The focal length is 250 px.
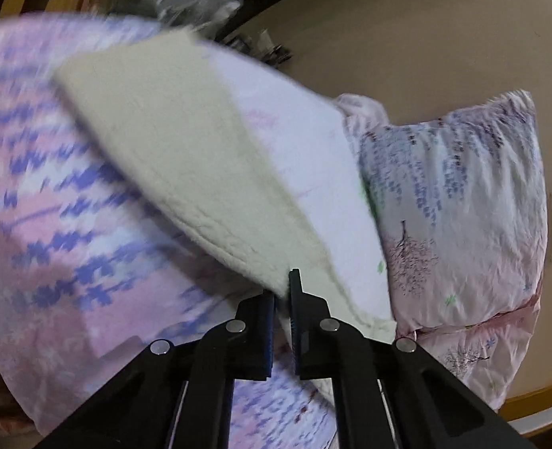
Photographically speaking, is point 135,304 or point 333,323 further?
point 135,304

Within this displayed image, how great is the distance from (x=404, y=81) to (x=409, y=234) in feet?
1.078

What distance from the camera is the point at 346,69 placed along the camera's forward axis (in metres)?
0.458

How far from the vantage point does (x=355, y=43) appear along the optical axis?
42.3 centimetres

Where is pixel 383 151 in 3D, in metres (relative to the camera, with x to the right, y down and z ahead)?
(0.176, -0.119, 0.362)

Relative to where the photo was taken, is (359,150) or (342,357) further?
(359,150)

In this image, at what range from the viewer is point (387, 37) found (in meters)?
0.383

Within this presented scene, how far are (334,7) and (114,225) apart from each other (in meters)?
0.601

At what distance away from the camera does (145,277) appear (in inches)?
5.09

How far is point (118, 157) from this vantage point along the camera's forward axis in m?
0.106

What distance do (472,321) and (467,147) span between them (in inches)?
13.00

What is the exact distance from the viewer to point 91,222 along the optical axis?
11.0 centimetres

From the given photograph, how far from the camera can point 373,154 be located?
0.370 metres

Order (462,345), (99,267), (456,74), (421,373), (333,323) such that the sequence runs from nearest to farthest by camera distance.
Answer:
(421,373), (333,323), (99,267), (456,74), (462,345)

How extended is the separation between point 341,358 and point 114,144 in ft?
0.458

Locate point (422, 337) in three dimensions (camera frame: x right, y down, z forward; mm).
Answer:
(322, 254, 431)

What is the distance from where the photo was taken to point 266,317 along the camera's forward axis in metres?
0.088

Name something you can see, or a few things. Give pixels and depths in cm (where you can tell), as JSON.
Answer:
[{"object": "cream cardigan", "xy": [189, 164]}, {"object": "beige wall", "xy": [424, 29], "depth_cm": 33.0}]
